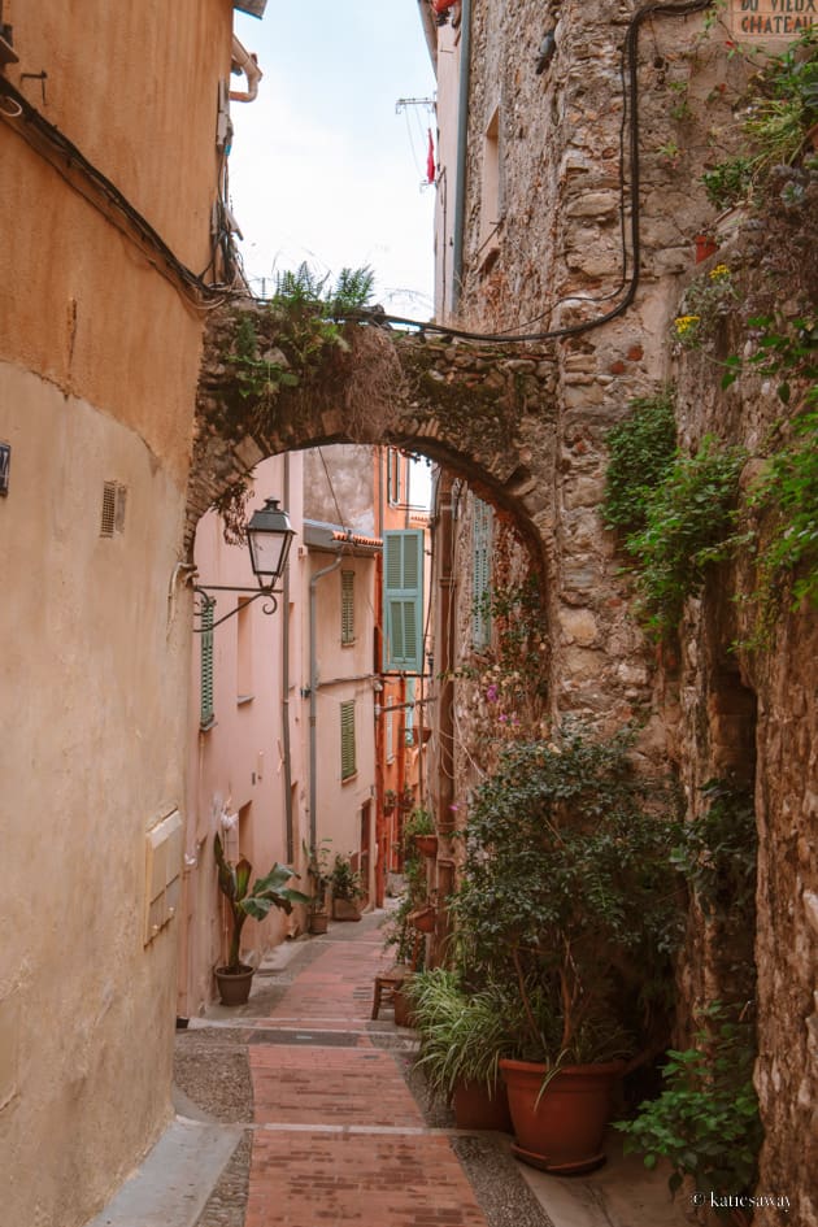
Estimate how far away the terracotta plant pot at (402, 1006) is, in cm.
968.8
